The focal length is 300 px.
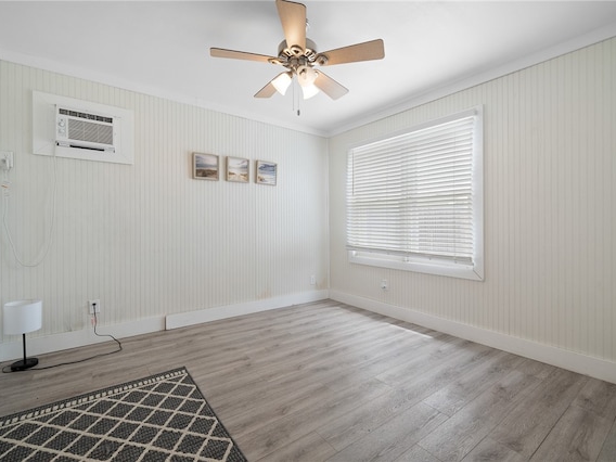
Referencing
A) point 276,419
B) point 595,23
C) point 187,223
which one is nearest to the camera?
point 276,419

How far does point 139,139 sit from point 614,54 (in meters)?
4.29

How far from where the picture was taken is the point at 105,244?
309 cm

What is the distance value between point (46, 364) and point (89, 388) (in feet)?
2.49

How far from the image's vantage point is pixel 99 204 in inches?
120

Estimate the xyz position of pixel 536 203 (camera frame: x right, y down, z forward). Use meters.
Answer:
(2.03, -0.25, 2.56)

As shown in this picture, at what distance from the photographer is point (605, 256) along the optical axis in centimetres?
220

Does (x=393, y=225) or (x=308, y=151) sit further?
(x=308, y=151)

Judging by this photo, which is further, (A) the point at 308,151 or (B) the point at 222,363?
(A) the point at 308,151

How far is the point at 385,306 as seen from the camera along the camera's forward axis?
12.8ft

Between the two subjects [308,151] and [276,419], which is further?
[308,151]

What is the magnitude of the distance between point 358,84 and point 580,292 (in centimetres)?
280

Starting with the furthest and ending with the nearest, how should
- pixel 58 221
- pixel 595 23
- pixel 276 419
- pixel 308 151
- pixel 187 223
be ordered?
pixel 308 151 → pixel 187 223 → pixel 58 221 → pixel 595 23 → pixel 276 419

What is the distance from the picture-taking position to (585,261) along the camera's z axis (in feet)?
7.56

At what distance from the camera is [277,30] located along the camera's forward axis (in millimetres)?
2338

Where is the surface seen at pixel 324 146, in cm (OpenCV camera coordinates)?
(28, -139, 487)

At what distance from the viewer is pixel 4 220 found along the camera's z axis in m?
2.62

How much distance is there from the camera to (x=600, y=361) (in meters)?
2.21

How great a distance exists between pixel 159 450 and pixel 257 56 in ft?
8.22

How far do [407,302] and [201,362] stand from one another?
7.97 ft

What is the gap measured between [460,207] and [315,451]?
2.63 metres

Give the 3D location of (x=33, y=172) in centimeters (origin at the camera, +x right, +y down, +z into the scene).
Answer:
(-249, -53, 275)

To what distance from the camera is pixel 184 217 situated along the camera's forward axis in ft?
11.7
